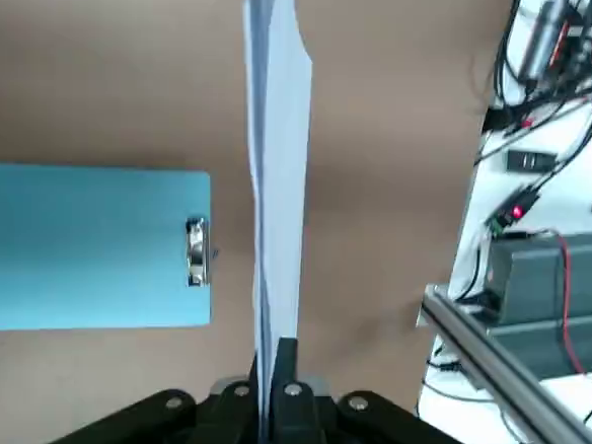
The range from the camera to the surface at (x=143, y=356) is 56.7 cm.
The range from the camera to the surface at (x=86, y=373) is 56.0 cm.
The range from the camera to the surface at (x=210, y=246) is 53.5 cm.
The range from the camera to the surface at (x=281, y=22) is 14.6 cm.
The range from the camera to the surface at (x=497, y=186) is 58.6 cm.
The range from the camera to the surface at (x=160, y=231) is 51.6 cm.
